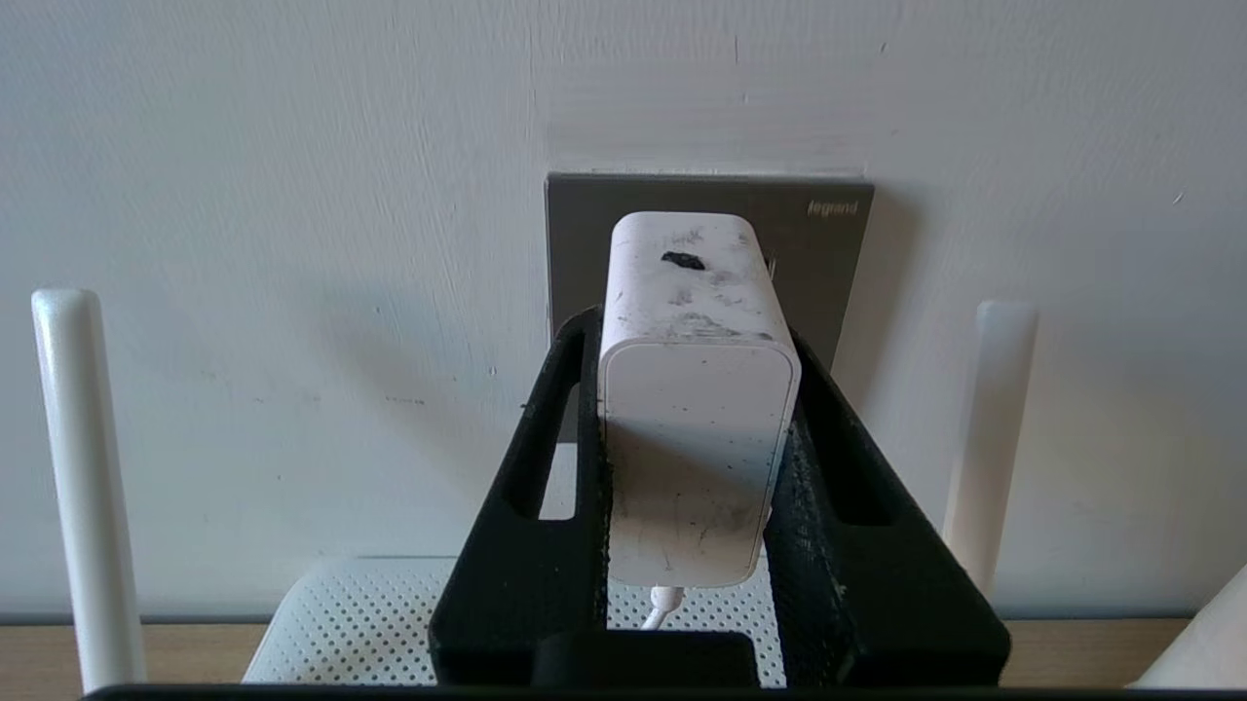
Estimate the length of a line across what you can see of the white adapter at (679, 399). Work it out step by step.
Real span: about 2.9 cm
Opposite edges: (599, 396), (793, 404)
Span in pixels = sqrt((793 - 599)^2 + (404 - 396)^2) = 194 px
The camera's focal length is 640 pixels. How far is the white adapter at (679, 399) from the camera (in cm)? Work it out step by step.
Distance from the camera = focal length * real span / span in pixels = 640 * 2.9 / 194 = 9.6 cm
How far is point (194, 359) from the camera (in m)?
0.203
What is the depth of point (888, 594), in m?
0.070
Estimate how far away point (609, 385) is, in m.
0.095
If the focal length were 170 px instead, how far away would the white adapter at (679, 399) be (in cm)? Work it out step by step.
Distance from the camera = focal length * real span / span in pixels = 170 * 2.9 / 194 = 2.5 cm
